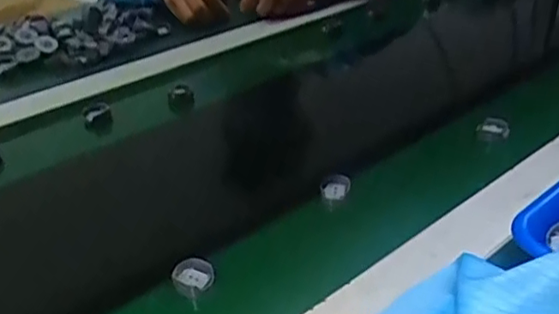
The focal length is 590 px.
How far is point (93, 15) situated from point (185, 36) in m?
0.141

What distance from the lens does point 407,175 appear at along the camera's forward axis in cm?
61.6

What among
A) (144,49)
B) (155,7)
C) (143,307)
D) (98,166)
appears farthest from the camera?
(155,7)

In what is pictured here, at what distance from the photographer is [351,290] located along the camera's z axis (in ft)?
1.296

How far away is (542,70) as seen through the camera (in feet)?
1.951

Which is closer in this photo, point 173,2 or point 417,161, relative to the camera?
point 417,161

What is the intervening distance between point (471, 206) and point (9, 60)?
594 mm

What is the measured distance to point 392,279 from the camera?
40.7 centimetres

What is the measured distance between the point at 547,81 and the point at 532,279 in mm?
423

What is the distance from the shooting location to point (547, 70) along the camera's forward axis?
596 mm

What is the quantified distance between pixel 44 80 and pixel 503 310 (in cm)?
62.2

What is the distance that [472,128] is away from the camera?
56.1cm

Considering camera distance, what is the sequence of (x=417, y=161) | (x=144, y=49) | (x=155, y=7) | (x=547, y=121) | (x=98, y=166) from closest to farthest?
1. (x=417, y=161)
2. (x=98, y=166)
3. (x=547, y=121)
4. (x=144, y=49)
5. (x=155, y=7)

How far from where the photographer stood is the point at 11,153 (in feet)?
2.117

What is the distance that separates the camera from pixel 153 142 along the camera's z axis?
0.714 m

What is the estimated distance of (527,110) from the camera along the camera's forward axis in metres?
0.707

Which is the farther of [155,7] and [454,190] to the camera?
[155,7]

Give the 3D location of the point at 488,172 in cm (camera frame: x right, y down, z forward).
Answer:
(23.0, 1.7, 64.7)

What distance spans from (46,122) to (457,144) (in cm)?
43.2

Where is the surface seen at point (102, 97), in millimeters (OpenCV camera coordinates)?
(-197, -66, 653)

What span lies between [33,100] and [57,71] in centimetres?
10.5

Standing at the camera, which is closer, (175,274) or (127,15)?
(175,274)

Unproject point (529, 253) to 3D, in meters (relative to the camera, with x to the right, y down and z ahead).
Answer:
(0.164, 0.063, 0.387)
